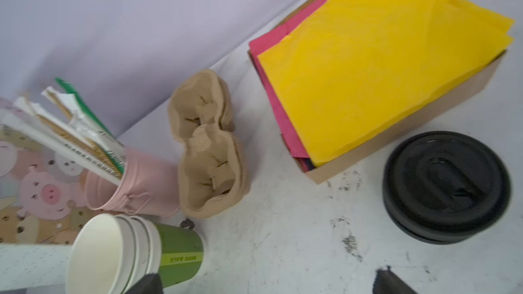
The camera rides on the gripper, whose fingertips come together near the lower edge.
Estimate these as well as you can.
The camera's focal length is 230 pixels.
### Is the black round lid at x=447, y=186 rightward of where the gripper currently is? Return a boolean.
True

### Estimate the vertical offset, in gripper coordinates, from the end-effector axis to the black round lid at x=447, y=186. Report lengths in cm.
2.2cm down.

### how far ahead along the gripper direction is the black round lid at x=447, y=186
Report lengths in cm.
9.7cm.

